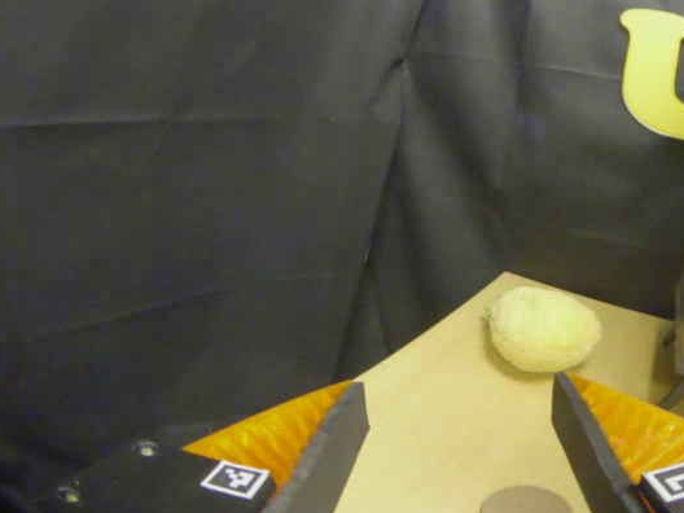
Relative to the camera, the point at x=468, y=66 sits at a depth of 65 centimetres.
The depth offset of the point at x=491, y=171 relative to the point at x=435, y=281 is -13 centimetres.
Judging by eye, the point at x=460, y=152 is 71 centimetres from the camera.
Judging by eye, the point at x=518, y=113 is 62 centimetres from the camera.
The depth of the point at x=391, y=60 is 75 centimetres.
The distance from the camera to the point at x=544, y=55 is 56 centimetres.
